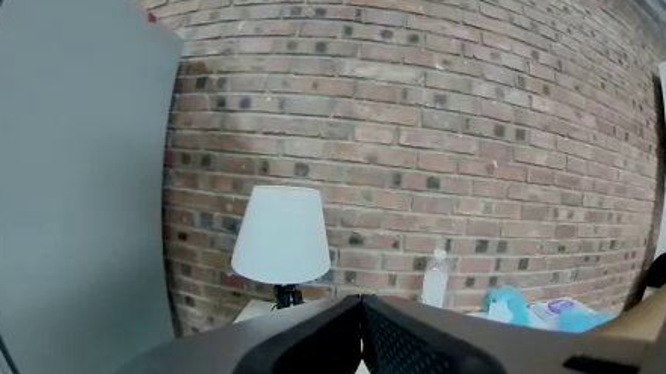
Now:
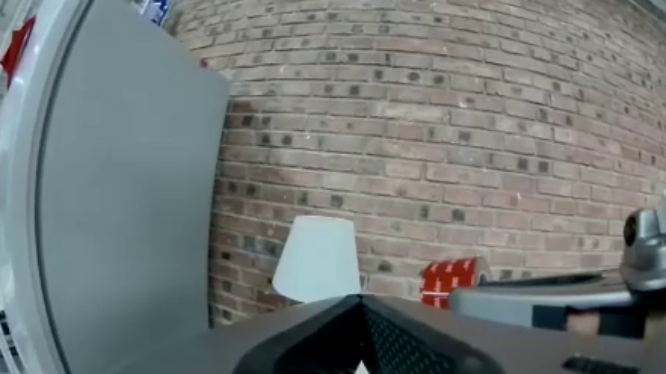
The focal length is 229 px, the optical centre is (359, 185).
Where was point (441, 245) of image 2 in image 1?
[415, 214]
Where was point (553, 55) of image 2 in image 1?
[533, 23]
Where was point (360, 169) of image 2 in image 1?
[327, 134]
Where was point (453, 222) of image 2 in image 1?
[428, 190]
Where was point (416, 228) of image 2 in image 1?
[388, 197]
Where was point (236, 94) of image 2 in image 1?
[189, 54]
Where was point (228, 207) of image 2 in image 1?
[182, 181]
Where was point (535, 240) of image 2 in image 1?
[511, 209]
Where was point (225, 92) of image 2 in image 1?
[177, 53]
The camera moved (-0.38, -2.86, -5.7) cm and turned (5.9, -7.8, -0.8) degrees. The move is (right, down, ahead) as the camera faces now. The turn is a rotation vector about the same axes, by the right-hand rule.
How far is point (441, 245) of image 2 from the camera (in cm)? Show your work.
Match in image 1: (415, 214)
Lens distortion: small
Corrected for the turn = (415, 214) rotated by (-5.9, 7.8, 0.8) degrees = (450, 241)
Disparity in x = 450 - 441 = 9 px, too small to triangulate
Estimated depth ≈ 64.0 cm
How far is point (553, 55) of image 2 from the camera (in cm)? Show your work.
Match in image 1: (533, 23)
Lens distortion: too large to triangulate
Estimated depth ≈ 62.3 cm
